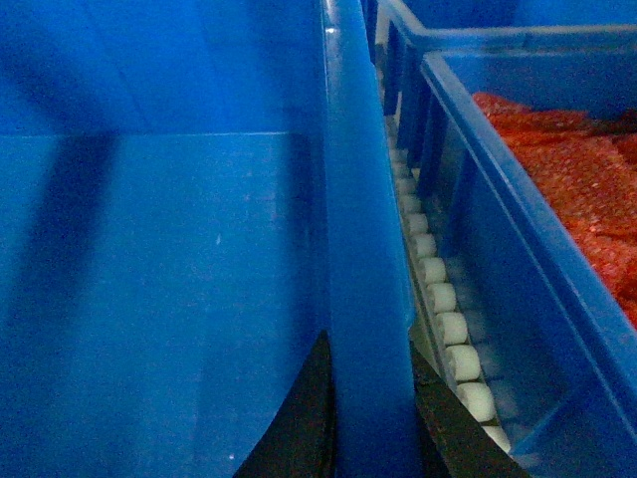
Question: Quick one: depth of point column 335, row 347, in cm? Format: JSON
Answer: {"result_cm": 8.3}

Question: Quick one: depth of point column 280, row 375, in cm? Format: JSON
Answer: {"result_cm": 23.3}

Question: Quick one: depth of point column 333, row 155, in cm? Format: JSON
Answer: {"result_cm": 11.0}

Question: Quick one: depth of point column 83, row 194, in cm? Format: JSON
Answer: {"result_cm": 29.2}

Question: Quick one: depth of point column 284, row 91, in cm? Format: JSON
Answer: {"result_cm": 28.5}

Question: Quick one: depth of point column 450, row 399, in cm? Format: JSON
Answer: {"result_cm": 7.7}

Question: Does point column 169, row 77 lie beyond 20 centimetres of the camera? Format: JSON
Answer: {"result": true}

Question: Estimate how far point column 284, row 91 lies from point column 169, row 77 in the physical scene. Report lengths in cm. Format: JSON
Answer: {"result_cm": 7.8}

